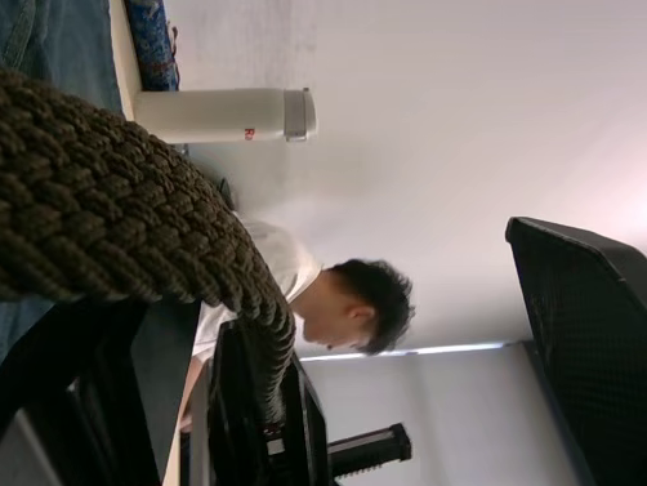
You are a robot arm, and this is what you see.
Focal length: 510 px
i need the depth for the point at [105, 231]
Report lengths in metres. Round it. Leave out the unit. 0.06
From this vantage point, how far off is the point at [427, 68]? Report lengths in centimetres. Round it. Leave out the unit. 87
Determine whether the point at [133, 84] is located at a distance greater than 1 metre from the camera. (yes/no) No.
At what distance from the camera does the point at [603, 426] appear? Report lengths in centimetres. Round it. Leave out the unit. 7
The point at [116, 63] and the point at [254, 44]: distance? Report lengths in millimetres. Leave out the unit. 310
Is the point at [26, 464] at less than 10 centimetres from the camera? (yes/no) Yes.
